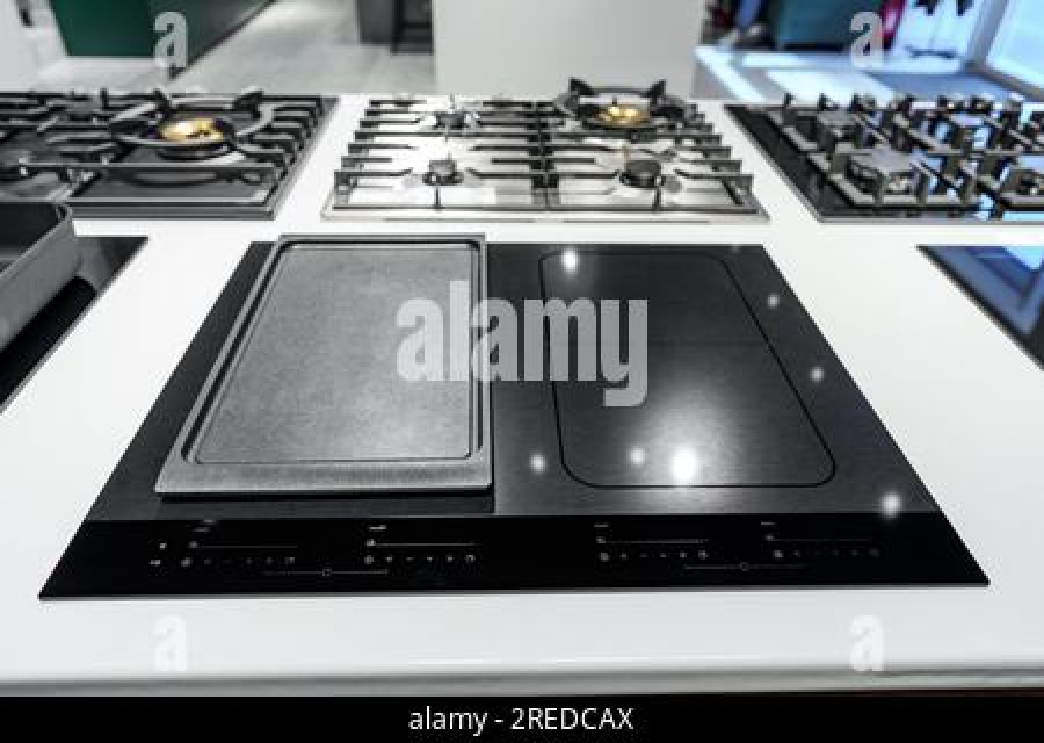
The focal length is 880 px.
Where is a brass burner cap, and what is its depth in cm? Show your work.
Location: (193, 131)
Opposite edges: (161, 131), (223, 133)
Size in pixels = sqrt((223 - 161)^2 + (133 - 131)^2) = 62 px
Physical size ≈ 6.7 cm
Depth = focal length * physical size / size in pixels = 880 * 6.7 / 62 = 95.1 cm
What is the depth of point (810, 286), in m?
0.741
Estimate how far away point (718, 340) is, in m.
0.669
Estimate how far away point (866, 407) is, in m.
0.606
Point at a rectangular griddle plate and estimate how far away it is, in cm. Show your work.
Location: (337, 379)
Opposite edges: (161, 493), (483, 282)
Size in pixels = sqrt((483 - 161)^2 + (493 - 282)^2) = 385 px
Physical size ≈ 26.2 cm
Depth = focal length * physical size / size in pixels = 880 * 26.2 / 385 = 59.9 cm
